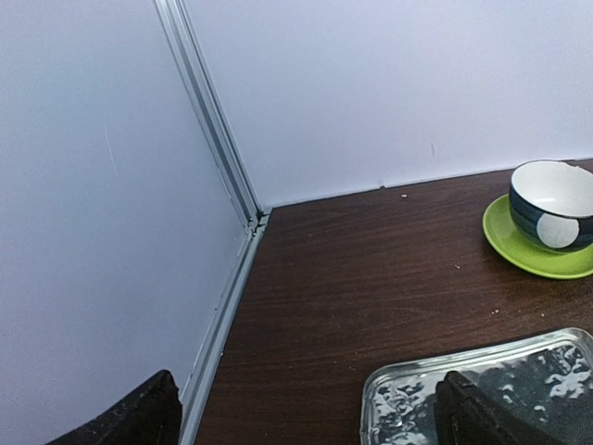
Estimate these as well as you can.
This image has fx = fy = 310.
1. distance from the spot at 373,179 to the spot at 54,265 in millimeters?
439
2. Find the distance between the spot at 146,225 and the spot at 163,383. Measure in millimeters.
244
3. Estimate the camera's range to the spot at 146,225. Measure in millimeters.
292
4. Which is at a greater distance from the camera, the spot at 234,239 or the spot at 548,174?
spot at 234,239
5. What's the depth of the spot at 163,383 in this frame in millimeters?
85
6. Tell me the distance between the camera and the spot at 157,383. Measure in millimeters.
81
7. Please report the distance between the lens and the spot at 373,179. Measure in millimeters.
484
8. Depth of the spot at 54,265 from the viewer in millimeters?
177
